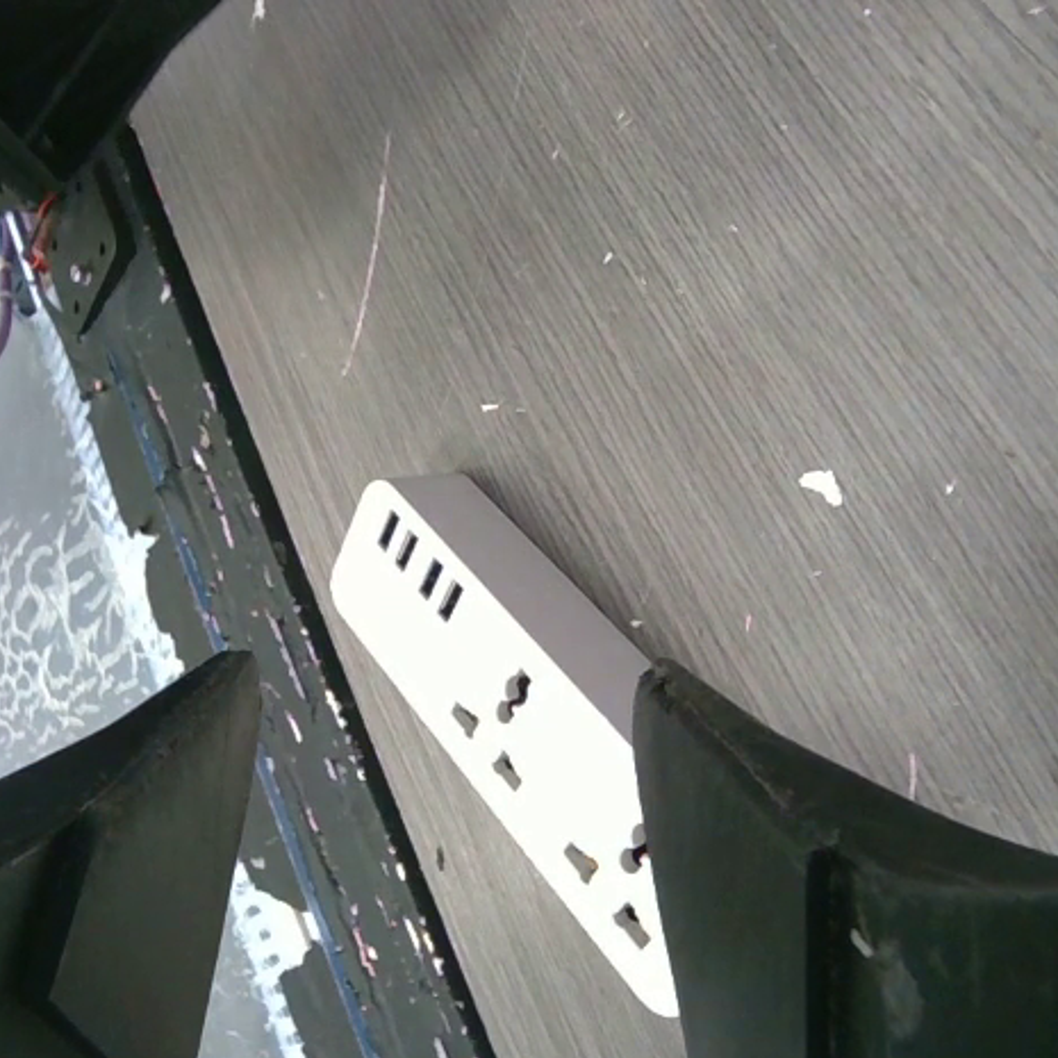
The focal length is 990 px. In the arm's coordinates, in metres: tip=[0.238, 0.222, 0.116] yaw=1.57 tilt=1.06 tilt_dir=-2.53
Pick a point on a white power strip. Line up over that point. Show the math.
White power strip: at (515, 670)
Going straight down, the gripper lands at: (783, 610)
Offset right in the picture: about -0.059 m
Offset up in the picture: about -0.018 m
Picture right, in the arm's axes = (cos(yaw), sin(yaw)) = (cos(1.57), sin(1.57)) = (0.001, 1.000)
Picture up, in the arm's axes = (-sin(yaw), cos(yaw)) = (-1.000, 0.001)
Move = offset right * picture right + offset up * picture up = -0.059 * (0.001, 1.000) + (-0.018) * (-1.000, 0.001) = (0.018, -0.059) m
Target = tip + move = (0.238, 0.222) + (0.018, -0.059) = (0.256, 0.163) m
Distance to move = sqrt(0.018^2 + (-0.059)^2) = 0.062 m
Lined up before the move (within 0.02 m)? 0.062 >= 0.02, so no
